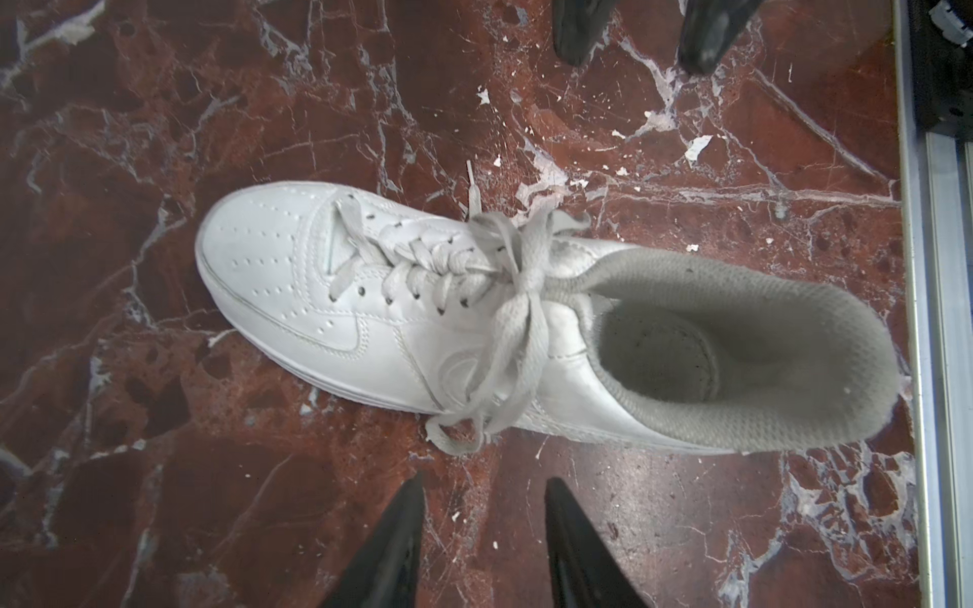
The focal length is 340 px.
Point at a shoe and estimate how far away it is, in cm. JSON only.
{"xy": [707, 387], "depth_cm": 17.9}
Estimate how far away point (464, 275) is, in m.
0.123
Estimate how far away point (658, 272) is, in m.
0.134
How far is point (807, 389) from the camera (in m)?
0.112
